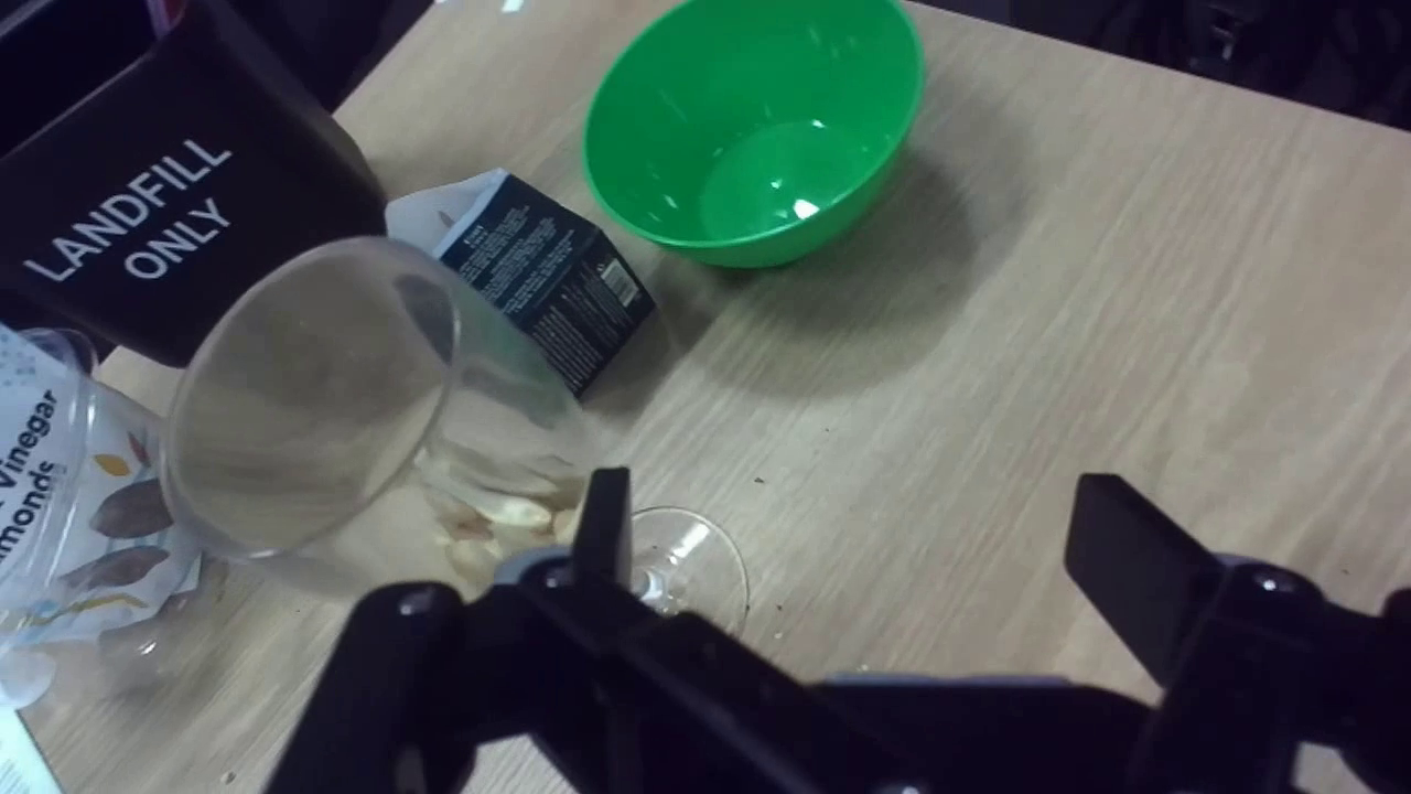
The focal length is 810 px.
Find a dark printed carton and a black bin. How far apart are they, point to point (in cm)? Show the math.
Dark printed carton: pixel (551, 288), depth ~ 35.6 cm
Black bin: pixel (167, 210), depth ~ 40.5 cm
Difference in the image plane ~ 20.7 cm
Depth difference = 40.5 - 35.6 = 4.9 cm
Total distance = sqrt(difference in the image plane**2 + depth difference**2) = sqrt(20.7**2 + 4.9**2) = 21.3 cm
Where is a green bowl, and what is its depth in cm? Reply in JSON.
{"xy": [761, 145], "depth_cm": 42.5}
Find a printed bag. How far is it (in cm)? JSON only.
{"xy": [122, 508], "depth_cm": 39.5}
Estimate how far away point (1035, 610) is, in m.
0.29
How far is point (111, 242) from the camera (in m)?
0.40
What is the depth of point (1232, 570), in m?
0.12
